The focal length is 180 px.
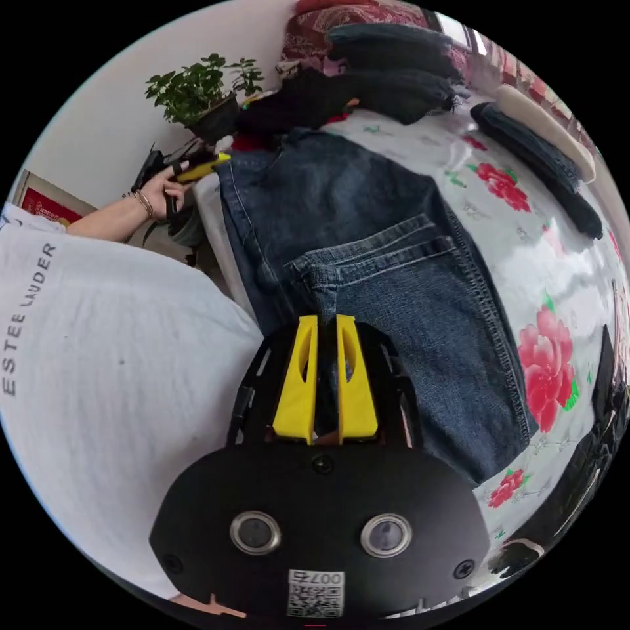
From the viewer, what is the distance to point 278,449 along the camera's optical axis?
0.155 feet

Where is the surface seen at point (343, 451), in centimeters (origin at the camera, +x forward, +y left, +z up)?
(4.6, -0.8, -3.9)

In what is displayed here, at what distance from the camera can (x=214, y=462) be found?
0.137 feet

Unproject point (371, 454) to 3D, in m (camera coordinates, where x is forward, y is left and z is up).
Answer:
(0.045, -0.016, -0.040)

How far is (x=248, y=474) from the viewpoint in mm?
40

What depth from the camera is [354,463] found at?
43 millimetres

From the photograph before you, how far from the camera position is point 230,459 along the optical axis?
0.043 meters

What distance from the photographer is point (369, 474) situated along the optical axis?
40mm

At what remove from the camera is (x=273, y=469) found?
42mm

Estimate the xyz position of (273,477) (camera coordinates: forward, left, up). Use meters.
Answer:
(0.040, 0.013, -0.044)

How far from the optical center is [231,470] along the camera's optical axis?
0.040m

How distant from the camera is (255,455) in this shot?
45 millimetres

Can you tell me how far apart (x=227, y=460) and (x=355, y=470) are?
3.9 centimetres
